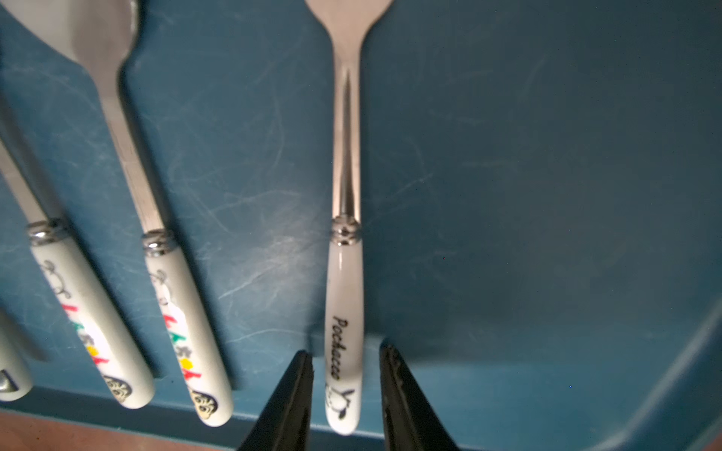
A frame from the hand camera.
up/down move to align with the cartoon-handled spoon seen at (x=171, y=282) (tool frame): up 34 millimeters
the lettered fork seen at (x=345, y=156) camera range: 66 millimeters
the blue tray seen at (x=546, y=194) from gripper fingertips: 82 millimeters
